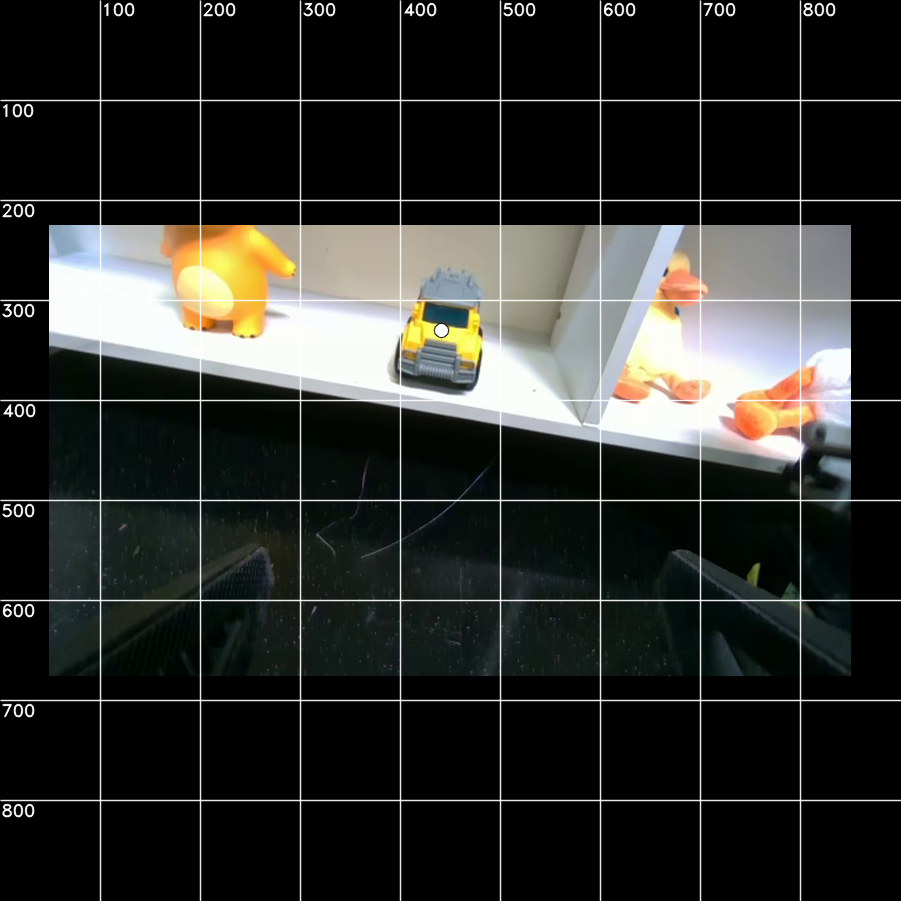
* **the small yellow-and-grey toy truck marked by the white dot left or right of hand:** left
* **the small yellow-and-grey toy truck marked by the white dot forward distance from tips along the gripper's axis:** 22.0 cm
